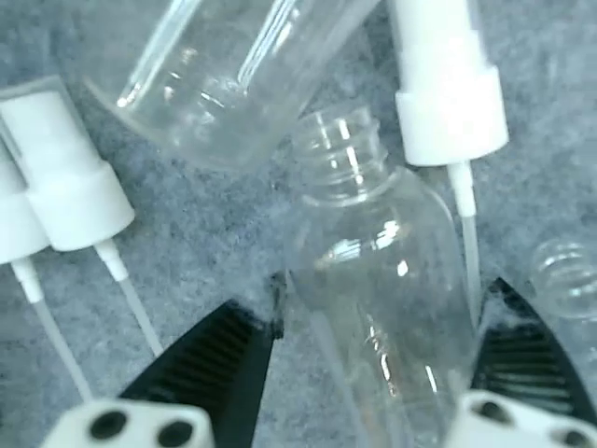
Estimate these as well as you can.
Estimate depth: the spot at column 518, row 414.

72 millimetres

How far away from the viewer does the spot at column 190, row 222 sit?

127 millimetres

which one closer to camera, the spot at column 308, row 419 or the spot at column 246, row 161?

the spot at column 246, row 161

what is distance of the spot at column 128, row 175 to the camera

121 millimetres

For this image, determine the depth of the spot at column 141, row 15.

101 millimetres

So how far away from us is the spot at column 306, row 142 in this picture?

112 millimetres

